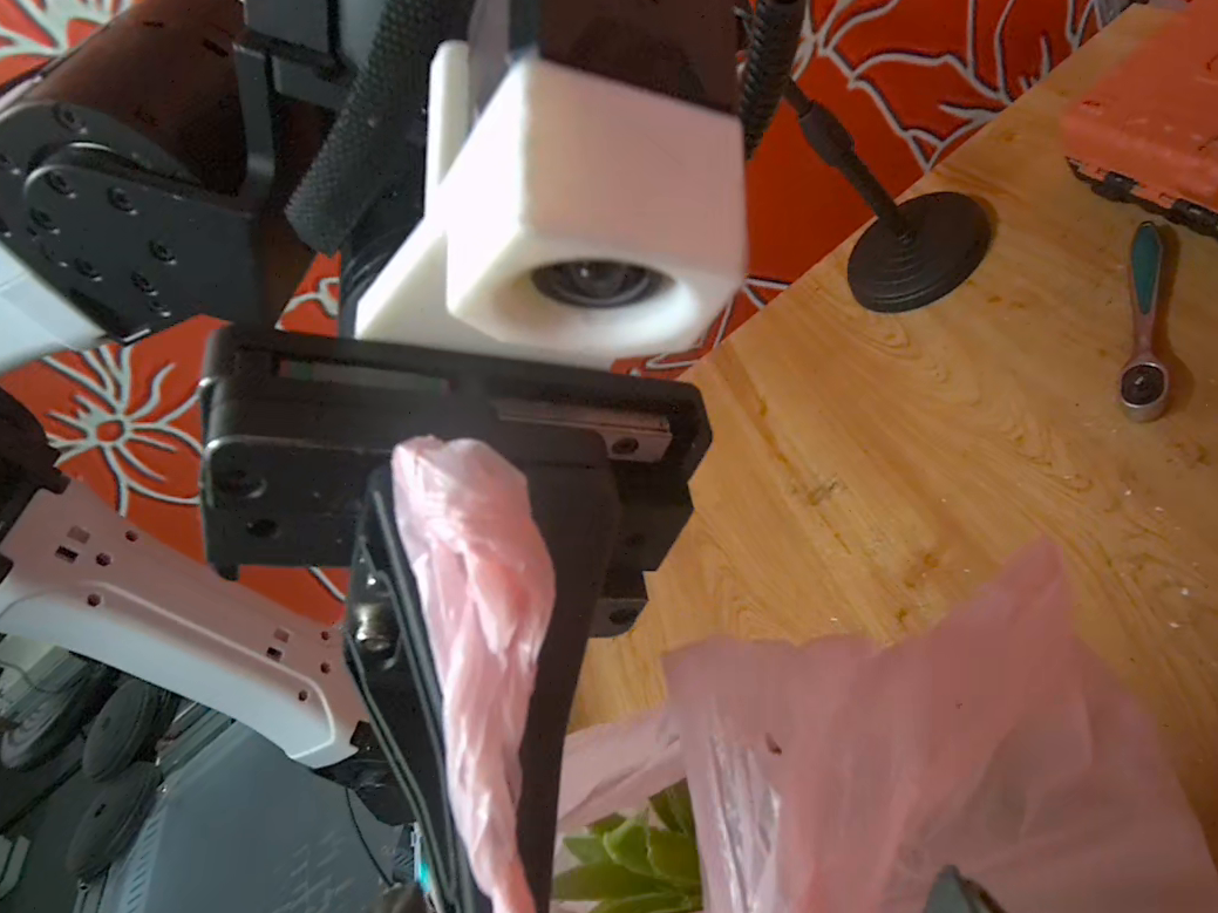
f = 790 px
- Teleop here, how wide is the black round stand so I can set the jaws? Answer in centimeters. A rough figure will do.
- 8 centimetres
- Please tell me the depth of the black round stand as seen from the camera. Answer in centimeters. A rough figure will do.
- 63 centimetres
